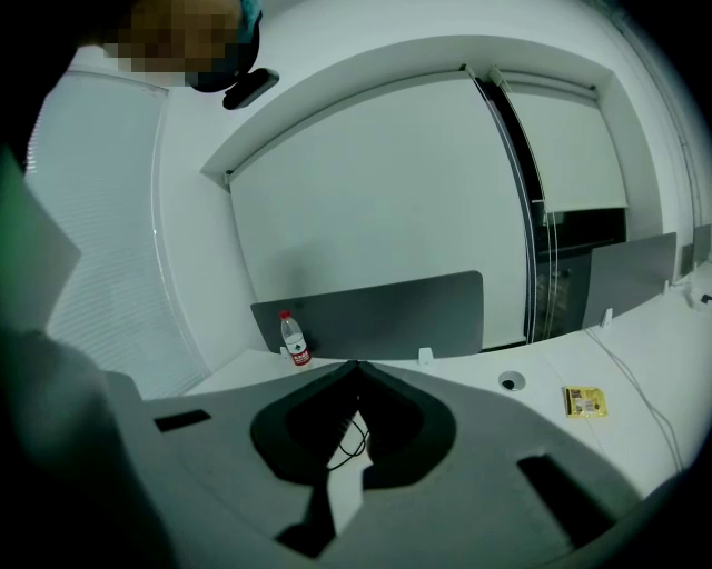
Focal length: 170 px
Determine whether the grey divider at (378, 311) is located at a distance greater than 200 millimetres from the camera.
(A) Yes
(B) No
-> (A) Yes
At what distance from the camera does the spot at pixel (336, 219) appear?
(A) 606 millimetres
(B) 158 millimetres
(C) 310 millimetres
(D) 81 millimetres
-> (A) 606 millimetres
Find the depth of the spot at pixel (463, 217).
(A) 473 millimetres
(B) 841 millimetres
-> (A) 473 millimetres
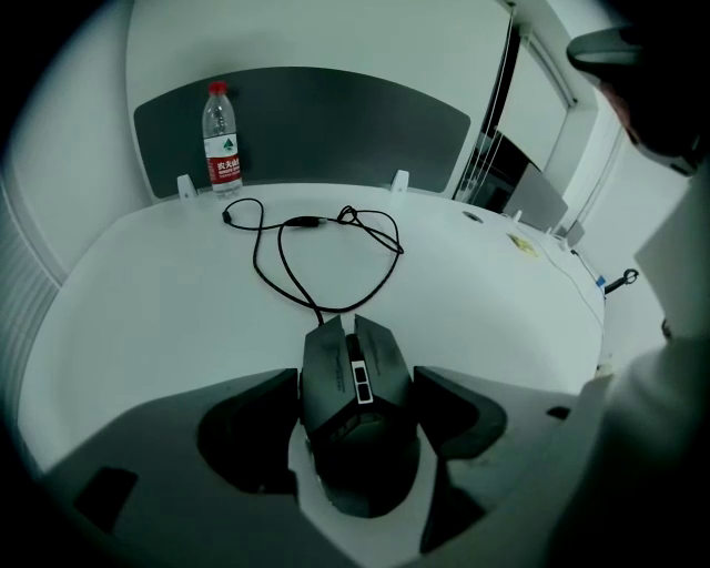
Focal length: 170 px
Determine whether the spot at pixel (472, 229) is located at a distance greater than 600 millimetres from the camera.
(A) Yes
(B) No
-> (B) No
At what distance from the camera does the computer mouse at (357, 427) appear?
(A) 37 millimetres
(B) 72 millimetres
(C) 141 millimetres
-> (B) 72 millimetres
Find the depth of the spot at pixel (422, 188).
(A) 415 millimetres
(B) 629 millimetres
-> (A) 415 millimetres
